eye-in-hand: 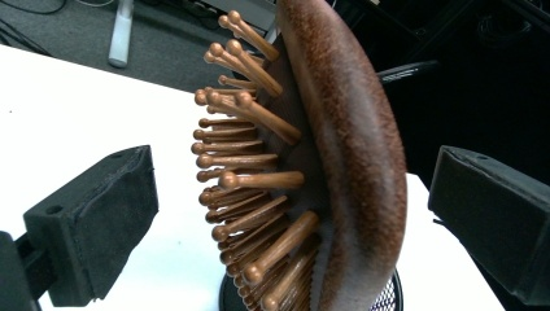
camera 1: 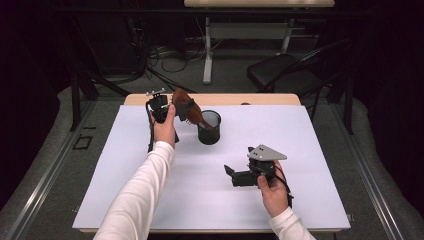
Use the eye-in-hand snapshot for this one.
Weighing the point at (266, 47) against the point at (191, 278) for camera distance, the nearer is the point at (266, 47).
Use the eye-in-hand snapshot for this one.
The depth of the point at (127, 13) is 133.6 cm.
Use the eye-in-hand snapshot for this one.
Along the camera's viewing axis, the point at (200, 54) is 152.8 cm out.
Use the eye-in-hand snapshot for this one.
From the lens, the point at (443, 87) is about 117.0 cm away.
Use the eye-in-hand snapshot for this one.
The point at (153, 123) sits 28.9 cm from the camera.
